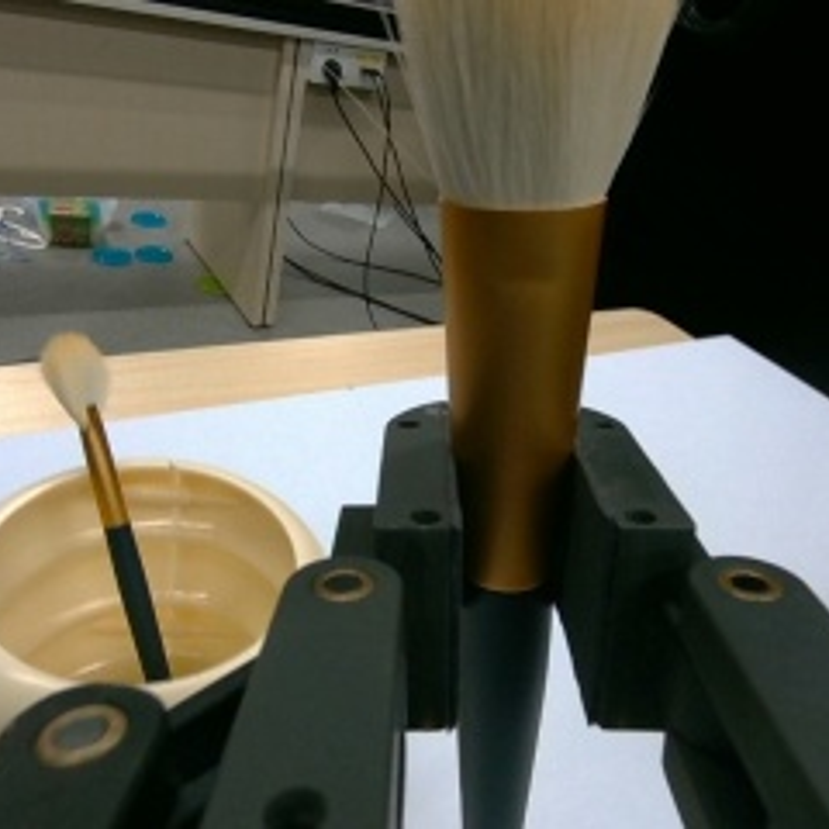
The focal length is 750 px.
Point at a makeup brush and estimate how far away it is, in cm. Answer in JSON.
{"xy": [74, 371], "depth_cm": 20.6}
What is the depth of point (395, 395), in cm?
48.3
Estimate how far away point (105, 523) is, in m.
0.213
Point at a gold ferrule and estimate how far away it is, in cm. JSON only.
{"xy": [523, 253], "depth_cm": 7.8}
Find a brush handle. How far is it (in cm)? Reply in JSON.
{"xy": [129, 578], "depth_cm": 21.4}
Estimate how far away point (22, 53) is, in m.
1.310
